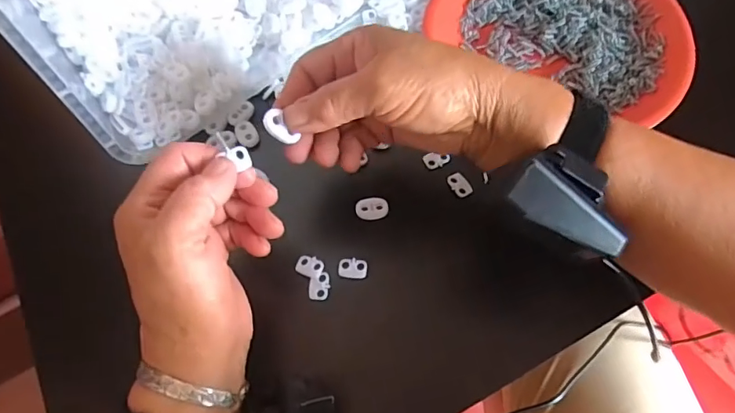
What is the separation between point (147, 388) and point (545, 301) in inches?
10.65

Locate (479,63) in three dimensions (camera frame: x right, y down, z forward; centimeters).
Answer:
(5.8, -7.4, 25.7)

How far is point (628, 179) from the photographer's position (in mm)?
250

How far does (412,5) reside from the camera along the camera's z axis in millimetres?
400

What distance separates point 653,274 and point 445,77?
0.536 feet

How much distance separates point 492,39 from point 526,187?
211mm

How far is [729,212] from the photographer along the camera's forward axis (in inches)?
9.42

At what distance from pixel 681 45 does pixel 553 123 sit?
0.192 m

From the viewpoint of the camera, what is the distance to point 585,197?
0.792 feet

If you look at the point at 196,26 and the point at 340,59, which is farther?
the point at 196,26

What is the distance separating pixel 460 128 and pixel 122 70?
0.244 m

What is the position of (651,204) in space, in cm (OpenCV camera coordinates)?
(14.2, -0.1, 24.8)

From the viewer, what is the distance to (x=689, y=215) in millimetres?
243

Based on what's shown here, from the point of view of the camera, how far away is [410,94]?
248 millimetres

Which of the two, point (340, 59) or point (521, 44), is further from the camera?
point (521, 44)

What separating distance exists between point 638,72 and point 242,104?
29.9 cm

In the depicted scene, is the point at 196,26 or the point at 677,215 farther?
the point at 196,26

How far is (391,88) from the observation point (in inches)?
9.68

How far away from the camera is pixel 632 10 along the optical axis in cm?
39.0

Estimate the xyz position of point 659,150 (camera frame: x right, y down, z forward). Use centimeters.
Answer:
(14.8, -2.9, 25.2)

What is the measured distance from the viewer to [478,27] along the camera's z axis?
406 millimetres
